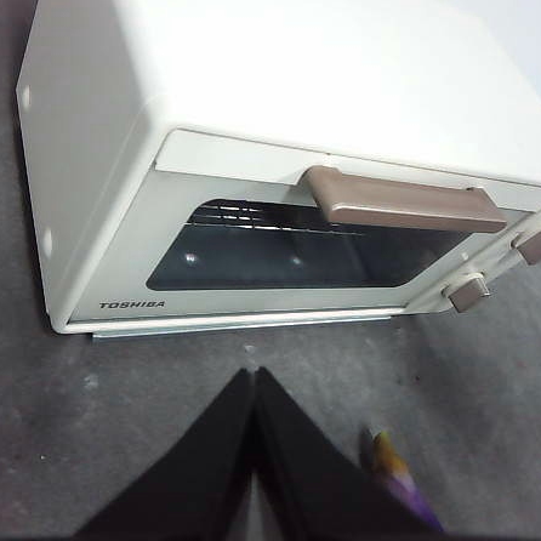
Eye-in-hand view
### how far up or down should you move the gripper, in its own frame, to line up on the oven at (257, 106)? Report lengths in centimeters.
up 4.6

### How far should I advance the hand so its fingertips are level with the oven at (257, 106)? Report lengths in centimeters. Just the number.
14.0

